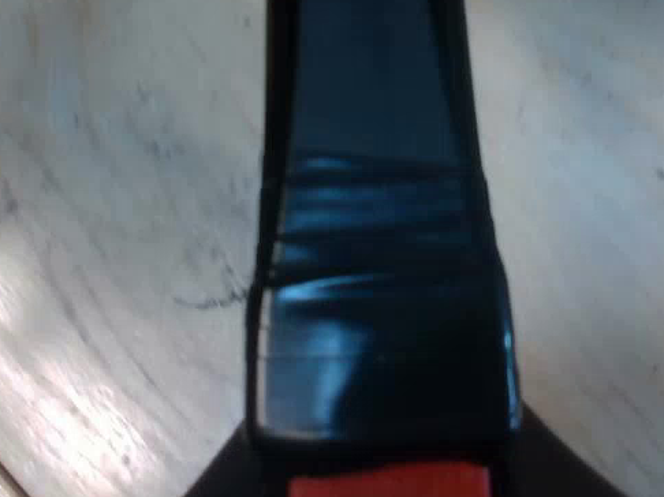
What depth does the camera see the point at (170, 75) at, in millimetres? Somewhere near 239 mm.
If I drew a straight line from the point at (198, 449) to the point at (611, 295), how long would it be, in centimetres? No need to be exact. Looks like 11 cm.
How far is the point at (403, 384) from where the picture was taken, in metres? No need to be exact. Around 0.08 m.
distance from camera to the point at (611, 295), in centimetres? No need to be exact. Roughly 22 cm.
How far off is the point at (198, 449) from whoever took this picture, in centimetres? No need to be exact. Roughly 22 cm.
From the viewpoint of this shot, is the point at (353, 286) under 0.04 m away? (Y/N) N
